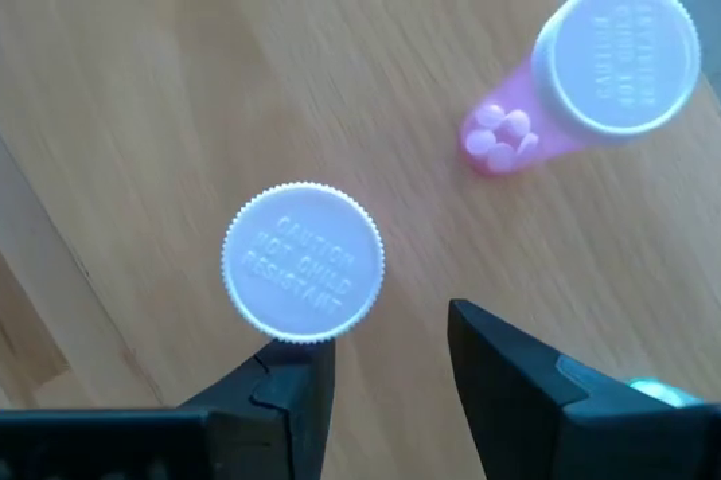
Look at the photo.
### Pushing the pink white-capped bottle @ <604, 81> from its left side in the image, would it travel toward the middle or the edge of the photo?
the edge

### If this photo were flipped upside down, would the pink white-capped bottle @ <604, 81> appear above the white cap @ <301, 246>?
no

